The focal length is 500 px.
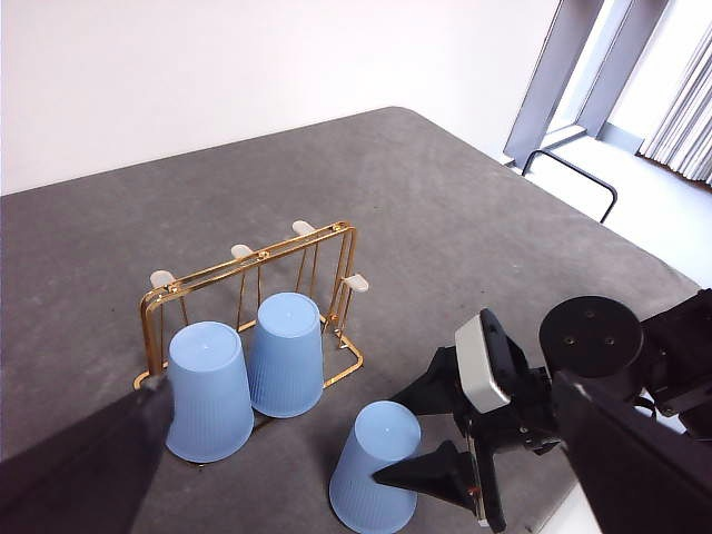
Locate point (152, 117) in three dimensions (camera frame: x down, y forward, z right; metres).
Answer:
(-0.246, 0.830, -0.345)

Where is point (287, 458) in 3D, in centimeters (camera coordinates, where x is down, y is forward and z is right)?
(19.6, 51.8, -7.8)

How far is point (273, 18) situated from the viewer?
87.4 centimetres

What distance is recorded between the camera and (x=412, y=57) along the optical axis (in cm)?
118.9

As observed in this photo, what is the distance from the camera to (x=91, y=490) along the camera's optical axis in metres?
0.091

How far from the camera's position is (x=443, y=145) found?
1.131 metres

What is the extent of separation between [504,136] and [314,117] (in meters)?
0.953

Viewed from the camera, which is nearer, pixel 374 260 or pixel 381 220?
pixel 374 260

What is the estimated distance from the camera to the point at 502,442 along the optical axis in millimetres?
384

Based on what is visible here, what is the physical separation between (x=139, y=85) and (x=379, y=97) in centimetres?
57.6

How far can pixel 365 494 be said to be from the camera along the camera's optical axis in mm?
428

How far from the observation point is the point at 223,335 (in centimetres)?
43.3

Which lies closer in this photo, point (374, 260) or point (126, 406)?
point (126, 406)

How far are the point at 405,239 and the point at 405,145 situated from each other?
13.33 inches

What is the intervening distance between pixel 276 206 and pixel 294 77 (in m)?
0.302

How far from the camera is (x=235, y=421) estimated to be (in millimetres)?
449

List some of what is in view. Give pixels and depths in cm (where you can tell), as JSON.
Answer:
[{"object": "cup holder", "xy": [245, 327]}, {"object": "desk", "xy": [467, 234], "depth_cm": 88.5}]

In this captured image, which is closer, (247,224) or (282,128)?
(247,224)
